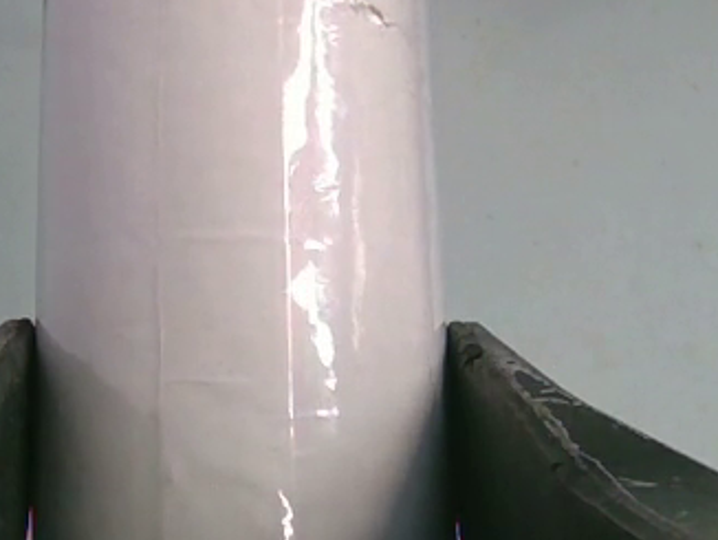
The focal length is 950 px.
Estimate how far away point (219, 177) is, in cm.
11.9
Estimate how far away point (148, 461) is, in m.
0.113
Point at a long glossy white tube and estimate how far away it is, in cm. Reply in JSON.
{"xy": [243, 523], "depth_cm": 11.0}
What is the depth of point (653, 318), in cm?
33.6
